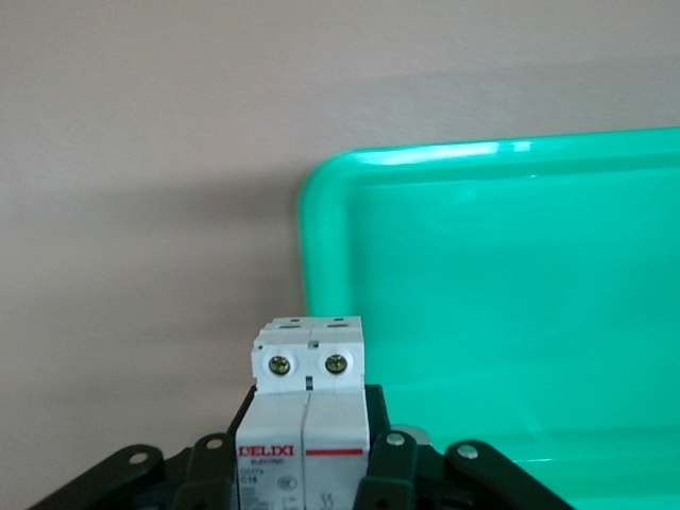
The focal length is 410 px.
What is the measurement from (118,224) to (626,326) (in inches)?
14.12

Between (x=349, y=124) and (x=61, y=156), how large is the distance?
0.618 ft

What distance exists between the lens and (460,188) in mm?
266

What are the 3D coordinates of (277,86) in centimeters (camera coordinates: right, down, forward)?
(-4.0, -10.6, 25.4)

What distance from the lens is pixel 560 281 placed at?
28.0 cm

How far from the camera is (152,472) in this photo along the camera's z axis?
10.5 centimetres

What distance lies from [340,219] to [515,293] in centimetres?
13.2

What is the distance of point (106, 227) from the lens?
276 mm

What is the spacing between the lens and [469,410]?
304mm

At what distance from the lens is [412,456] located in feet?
0.356

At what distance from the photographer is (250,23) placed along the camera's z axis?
24.6 cm

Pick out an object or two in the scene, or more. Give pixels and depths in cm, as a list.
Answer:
- tray (510,299): 28.4 cm
- white-and-grey circuit breaker (308,367): 13.6 cm

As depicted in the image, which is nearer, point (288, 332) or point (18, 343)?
point (288, 332)

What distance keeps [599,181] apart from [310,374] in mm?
237

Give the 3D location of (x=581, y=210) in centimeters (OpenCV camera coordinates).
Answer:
(15.8, -3.0, 26.9)

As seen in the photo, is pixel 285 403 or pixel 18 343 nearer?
pixel 285 403

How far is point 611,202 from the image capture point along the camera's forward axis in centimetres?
26.8

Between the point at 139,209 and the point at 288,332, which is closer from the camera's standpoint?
the point at 288,332
